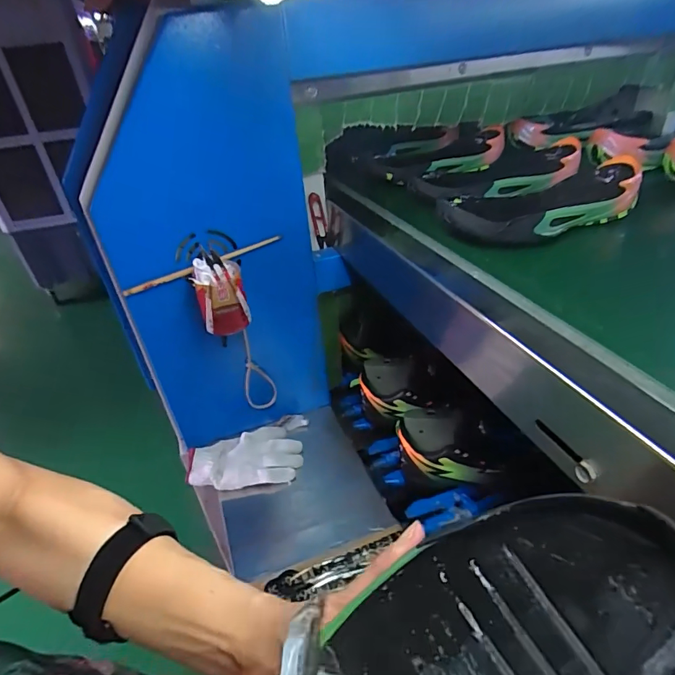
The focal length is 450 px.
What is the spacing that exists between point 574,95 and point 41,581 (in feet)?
3.104

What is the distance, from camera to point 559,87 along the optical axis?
729 mm

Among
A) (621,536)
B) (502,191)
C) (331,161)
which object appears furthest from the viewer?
(331,161)

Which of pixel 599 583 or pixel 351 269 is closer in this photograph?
pixel 599 583

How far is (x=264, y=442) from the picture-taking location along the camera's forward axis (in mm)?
756

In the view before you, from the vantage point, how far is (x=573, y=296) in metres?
0.551

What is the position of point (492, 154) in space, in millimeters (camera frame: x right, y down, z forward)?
(264, -311, 764)

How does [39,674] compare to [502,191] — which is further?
[502,191]

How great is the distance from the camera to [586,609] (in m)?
0.199

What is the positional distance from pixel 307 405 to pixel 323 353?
11.9 centimetres

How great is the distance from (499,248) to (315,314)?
1.182 feet

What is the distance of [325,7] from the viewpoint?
0.472 metres

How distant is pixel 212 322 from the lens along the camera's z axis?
0.632m

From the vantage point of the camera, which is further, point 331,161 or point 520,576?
point 331,161

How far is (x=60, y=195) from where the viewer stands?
7.974ft

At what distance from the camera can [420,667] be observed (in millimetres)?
217

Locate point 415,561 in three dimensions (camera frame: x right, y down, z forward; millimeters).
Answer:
(42, 120, 240)

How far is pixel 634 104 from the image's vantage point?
0.929m

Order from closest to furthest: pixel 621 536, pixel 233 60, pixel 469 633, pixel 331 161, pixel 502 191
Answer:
pixel 621 536 → pixel 469 633 → pixel 233 60 → pixel 502 191 → pixel 331 161

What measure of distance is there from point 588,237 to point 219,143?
53.1cm

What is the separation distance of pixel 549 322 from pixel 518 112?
0.518 m

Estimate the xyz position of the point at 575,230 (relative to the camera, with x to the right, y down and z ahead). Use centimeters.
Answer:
(28.2, -12.7, 53.2)

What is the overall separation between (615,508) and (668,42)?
900 mm
